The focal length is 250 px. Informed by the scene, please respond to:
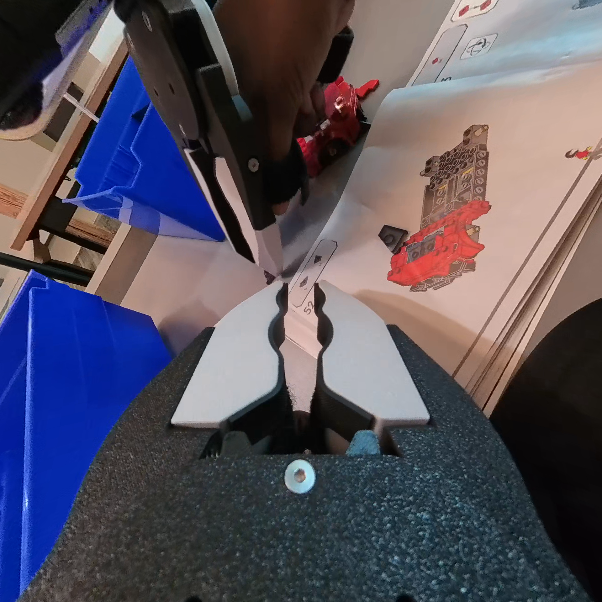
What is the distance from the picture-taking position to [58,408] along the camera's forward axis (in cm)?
12.6

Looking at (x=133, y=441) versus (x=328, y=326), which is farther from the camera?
(x=328, y=326)

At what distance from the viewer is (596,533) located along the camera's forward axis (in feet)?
0.240

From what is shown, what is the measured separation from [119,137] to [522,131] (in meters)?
0.426

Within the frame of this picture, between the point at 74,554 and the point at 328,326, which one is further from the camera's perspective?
the point at 328,326

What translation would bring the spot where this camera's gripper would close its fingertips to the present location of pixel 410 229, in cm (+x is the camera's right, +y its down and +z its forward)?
(6.5, -3.3, 0.5)

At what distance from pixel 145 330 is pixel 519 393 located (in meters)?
0.280

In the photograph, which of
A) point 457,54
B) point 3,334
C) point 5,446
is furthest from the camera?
point 5,446

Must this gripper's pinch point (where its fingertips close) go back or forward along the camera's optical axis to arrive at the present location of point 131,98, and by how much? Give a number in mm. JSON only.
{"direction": "forward", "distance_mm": 189}

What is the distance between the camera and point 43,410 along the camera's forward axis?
0.394ft

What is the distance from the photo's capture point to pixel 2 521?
22.0 centimetres

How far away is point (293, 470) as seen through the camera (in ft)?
0.170

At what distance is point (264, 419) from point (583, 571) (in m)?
0.101

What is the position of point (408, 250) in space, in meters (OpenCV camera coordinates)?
(0.062, -0.029, 0.147)

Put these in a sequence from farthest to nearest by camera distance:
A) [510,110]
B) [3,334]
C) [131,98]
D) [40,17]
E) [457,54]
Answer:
[131,98] > [3,334] > [457,54] > [510,110] > [40,17]

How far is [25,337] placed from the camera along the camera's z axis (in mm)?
228

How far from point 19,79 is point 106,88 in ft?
5.121

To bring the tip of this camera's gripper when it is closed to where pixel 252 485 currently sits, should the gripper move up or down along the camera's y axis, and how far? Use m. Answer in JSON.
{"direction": "down", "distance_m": 0.044}

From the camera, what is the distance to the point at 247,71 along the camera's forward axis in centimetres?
11.8

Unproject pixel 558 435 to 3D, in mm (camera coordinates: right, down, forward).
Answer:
(87, 45, 85)

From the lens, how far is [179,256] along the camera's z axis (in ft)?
1.031

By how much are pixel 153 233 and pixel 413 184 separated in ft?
1.138

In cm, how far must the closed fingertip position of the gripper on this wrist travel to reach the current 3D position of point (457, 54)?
19.1

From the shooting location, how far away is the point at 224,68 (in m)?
0.105

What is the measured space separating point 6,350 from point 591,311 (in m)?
0.394

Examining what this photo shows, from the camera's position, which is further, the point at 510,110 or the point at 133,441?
the point at 510,110

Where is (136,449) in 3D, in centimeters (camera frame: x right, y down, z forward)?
(-3.8, 3.4, 5.8)
